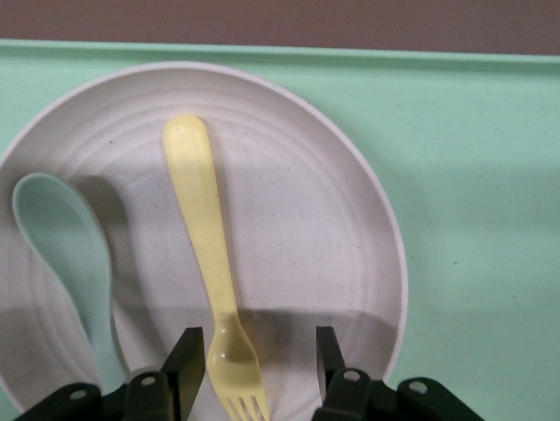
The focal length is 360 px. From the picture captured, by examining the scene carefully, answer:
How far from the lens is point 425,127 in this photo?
170 mm

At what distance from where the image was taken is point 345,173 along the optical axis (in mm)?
165

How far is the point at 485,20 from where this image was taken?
0.167 m

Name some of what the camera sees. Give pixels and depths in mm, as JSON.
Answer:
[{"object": "muted-green spoon", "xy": [71, 249], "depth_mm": 167}, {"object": "light-green tray", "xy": [477, 173], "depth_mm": 171}, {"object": "pale plate", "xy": [301, 221], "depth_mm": 177}, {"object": "pale-yellow fork", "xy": [205, 240], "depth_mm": 174}]

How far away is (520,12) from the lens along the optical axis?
166mm

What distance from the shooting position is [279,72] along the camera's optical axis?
173 millimetres

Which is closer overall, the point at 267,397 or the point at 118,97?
the point at 118,97

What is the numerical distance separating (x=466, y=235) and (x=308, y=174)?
8.3 cm

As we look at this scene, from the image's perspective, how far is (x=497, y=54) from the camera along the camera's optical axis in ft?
0.551

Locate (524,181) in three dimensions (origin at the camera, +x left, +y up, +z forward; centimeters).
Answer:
(-11.6, 1.4, 17.0)

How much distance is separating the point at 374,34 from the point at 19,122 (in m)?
0.182

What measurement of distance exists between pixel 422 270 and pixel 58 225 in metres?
0.174

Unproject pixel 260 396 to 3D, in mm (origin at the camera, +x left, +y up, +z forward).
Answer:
(10, -90, 175)

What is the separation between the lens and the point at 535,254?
17.3cm

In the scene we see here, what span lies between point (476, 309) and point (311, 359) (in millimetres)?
86

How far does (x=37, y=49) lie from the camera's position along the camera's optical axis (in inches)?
6.85
